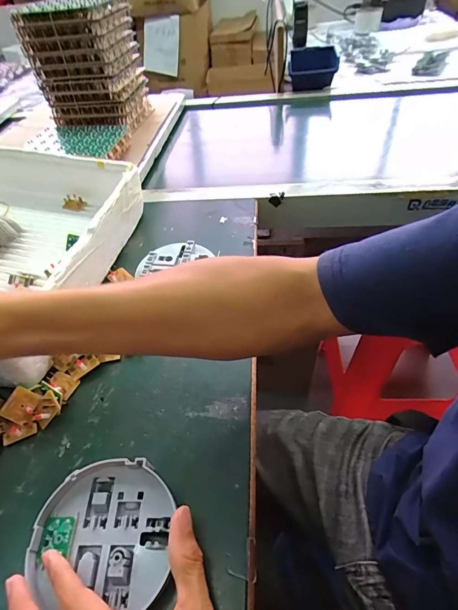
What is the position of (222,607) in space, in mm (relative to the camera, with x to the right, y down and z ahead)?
(-5, 200, 224)

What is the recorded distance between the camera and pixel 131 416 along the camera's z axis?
0.327m

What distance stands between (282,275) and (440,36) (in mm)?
1288

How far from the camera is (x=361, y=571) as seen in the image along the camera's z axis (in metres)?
0.385

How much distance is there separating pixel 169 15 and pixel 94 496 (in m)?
2.173

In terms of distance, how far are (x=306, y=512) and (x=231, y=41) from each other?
7.455 feet

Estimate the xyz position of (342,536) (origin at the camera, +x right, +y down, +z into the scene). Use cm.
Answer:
(13.8, 28.2, 41.8)

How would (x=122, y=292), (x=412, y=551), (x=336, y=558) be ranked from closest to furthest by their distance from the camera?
(x=122, y=292)
(x=412, y=551)
(x=336, y=558)

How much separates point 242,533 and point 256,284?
7.31 inches

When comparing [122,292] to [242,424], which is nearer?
[122,292]

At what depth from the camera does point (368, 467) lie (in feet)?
1.543

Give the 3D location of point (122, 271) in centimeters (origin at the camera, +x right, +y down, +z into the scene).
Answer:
(-13.8, -4.3, 45.6)

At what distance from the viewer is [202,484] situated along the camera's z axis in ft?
0.926

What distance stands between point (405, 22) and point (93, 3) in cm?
110.9

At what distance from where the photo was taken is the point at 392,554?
37.7 centimetres

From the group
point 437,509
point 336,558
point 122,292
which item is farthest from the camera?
point 336,558

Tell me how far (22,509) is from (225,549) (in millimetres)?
167

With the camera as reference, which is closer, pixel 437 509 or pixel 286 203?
pixel 437 509

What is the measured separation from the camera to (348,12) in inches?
48.99

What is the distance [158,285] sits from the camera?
9.52 inches

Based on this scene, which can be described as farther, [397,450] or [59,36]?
[59,36]

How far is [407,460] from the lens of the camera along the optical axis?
0.440m

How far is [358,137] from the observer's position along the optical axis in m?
1.011
